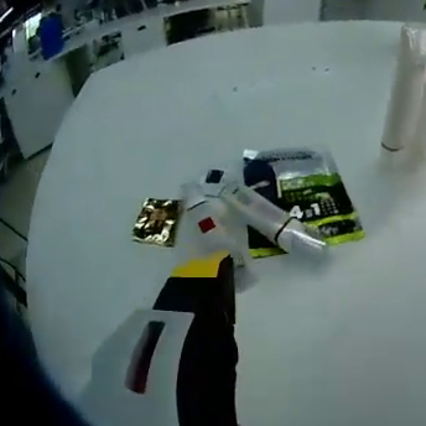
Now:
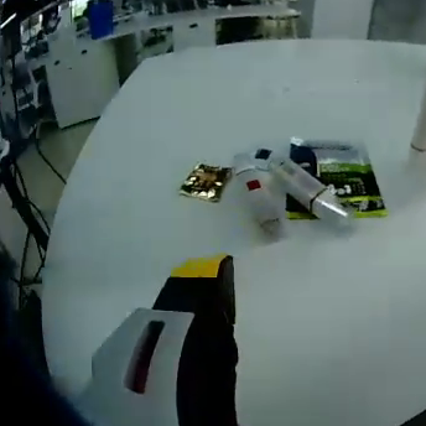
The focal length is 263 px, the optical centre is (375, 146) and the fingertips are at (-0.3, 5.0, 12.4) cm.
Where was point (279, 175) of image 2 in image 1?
[234, 206]
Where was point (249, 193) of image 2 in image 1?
[203, 236]
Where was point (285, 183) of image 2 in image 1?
[242, 215]
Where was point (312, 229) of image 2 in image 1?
[282, 265]
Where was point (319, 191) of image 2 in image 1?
[284, 220]
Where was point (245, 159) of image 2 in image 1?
[195, 188]
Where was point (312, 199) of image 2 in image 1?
[278, 231]
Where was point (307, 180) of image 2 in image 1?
[267, 208]
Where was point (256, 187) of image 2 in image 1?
[210, 227]
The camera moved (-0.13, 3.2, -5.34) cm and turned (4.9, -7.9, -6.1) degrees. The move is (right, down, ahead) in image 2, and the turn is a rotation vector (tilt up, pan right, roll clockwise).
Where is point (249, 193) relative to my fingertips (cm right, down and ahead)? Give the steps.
In image 1: (203, 236)
Lens distortion: too large to triangulate
Estimated depth: about 25.7 cm
Right of the camera: about -13.6 cm
Down from the camera: about 5.1 cm
From the fingertips = (right, down, depth) - fingertips = (-13.6, 5.1, 25.7) - (-0.3, 5.0, 12.4) = (-13.3, 0.1, 13.3) cm
Would the fingertips close on that exact spot? no
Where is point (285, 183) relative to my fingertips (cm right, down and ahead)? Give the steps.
In image 1: (242, 215)
Lens distortion: too large to triangulate
Estimated depth: about 28.8 cm
Right of the camera: about -10.4 cm
Down from the camera: about 4.4 cm
From the fingertips = (right, down, depth) - fingertips = (-10.4, 4.4, 28.8) - (-0.3, 5.0, 12.4) = (-10.1, -0.6, 16.4) cm
Would the fingertips close on that exact spot? no
